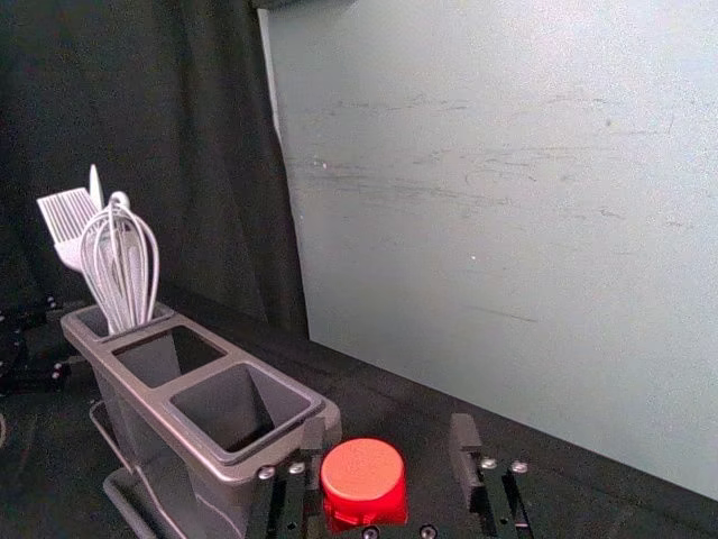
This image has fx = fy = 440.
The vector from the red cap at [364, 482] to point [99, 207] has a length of 26.5 centimetres.
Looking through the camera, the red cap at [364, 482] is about 13.8 centimetres away.
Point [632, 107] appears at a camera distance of 51.9 centimetres.
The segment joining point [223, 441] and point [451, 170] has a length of 56.6 centimetres.
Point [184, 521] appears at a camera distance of 32.4 centimetres.
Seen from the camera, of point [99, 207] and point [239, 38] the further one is point [239, 38].
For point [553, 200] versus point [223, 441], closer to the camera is point [223, 441].
